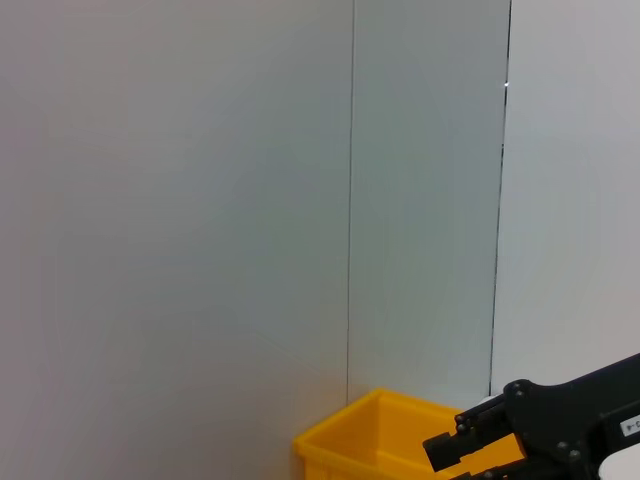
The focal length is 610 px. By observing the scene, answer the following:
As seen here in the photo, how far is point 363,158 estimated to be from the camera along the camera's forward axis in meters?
0.540

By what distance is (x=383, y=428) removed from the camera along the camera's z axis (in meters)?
0.590

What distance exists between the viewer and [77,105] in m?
0.306

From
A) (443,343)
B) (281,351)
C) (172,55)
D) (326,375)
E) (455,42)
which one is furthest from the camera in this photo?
(443,343)

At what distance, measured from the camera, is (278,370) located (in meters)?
0.471

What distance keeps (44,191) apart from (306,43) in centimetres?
23.5

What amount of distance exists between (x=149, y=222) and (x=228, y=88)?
0.341ft

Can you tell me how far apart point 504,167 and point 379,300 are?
1.181 ft

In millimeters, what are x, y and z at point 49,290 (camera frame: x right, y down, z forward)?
(-131, 24, 305)

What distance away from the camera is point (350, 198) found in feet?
1.742

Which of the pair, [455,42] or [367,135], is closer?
[367,135]

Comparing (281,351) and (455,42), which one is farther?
(455,42)

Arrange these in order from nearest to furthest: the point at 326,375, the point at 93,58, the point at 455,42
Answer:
the point at 93,58 → the point at 326,375 → the point at 455,42

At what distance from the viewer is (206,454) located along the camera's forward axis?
414mm

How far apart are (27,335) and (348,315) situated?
0.305m

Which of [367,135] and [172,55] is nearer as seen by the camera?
[172,55]

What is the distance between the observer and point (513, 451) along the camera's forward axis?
0.519 m

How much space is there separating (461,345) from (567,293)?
171 mm

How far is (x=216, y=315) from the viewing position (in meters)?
0.407

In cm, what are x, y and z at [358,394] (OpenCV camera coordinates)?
(4.3, 14.5, 58.3)

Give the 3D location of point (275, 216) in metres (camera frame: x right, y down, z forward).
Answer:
(-0.028, -0.019, 0.447)

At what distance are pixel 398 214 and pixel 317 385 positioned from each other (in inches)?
7.62

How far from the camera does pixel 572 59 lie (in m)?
0.786
